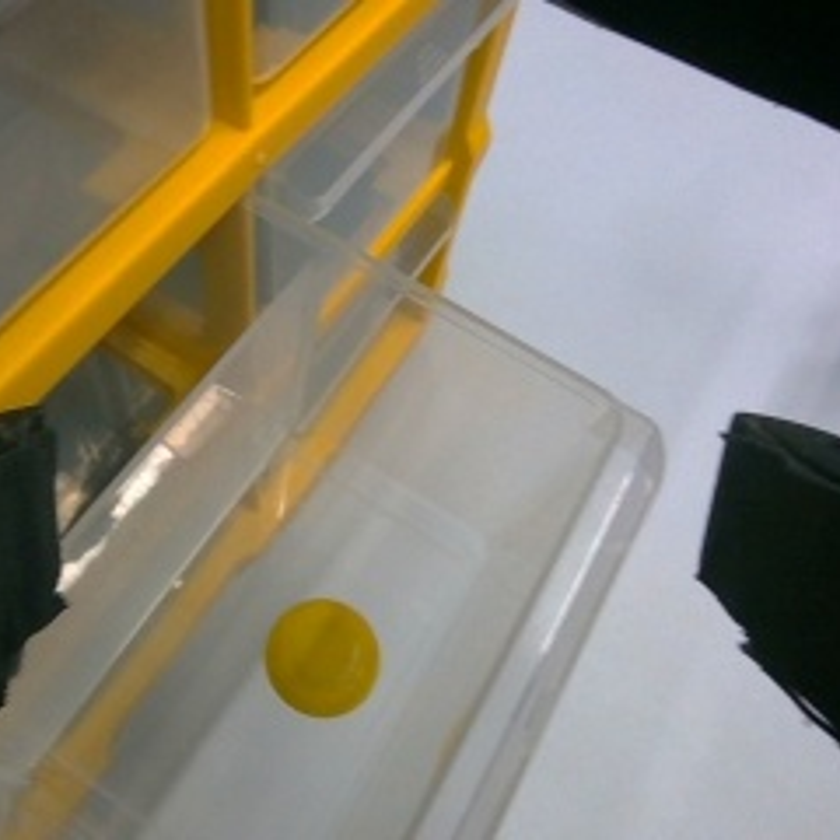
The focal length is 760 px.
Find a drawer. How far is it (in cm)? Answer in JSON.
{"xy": [313, 621], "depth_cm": 19.0}
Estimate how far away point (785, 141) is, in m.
0.467
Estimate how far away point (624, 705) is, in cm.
30.6
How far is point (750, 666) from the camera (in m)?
0.315
